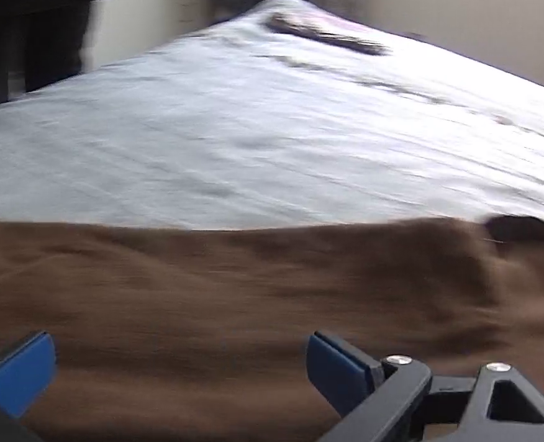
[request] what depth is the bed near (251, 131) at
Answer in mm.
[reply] 527 millimetres
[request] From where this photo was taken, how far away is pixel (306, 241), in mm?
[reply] 346 millimetres
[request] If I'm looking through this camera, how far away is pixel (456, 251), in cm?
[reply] 32.5 centimetres
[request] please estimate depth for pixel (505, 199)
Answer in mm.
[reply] 495 millimetres
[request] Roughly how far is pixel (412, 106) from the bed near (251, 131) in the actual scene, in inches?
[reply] 13.8 inches
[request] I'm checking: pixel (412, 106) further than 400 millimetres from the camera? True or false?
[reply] True
